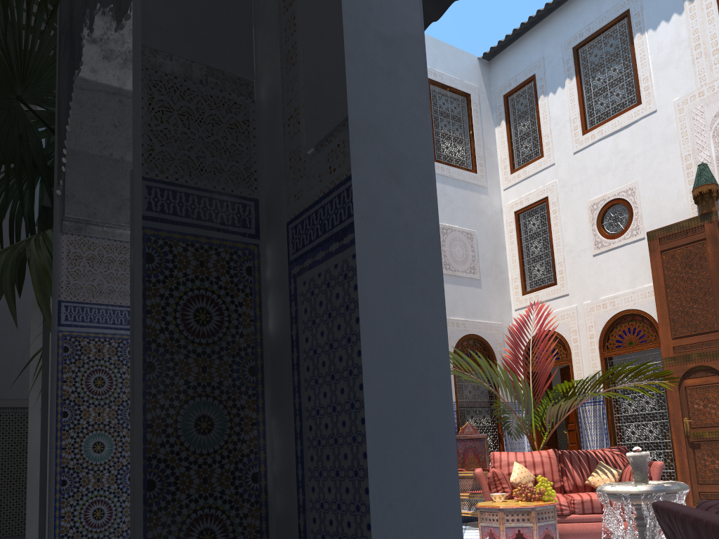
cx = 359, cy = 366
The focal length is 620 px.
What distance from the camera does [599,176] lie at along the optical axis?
6002 millimetres

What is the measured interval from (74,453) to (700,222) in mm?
5060

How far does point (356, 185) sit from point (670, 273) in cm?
523

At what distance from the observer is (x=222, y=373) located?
1314mm

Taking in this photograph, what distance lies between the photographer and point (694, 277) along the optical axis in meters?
5.12

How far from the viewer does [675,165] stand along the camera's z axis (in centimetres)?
538

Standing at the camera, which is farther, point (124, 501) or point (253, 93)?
point (124, 501)

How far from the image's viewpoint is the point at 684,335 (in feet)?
16.9

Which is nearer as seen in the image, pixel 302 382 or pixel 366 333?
pixel 366 333

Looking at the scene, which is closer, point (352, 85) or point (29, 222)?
point (352, 85)

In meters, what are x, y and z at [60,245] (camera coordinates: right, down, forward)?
(-1.07, -0.43, 2.20)

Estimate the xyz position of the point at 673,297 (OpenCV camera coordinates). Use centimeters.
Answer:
(268, -59, 524)

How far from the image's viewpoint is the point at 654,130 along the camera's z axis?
555 cm

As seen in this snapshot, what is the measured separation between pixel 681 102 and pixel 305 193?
5.40 metres

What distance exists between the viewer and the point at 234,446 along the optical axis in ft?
4.27

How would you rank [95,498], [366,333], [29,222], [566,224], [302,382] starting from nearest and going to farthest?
[366,333] → [302,382] → [95,498] → [29,222] → [566,224]

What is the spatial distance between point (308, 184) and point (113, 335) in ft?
4.32

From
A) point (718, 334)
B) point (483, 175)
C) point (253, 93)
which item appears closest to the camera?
point (253, 93)

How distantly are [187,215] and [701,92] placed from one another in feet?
17.9

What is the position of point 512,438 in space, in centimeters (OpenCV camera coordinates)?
(164, 77, 656)

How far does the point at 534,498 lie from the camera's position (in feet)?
14.0

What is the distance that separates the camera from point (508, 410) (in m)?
6.02

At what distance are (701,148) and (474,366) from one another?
264 cm
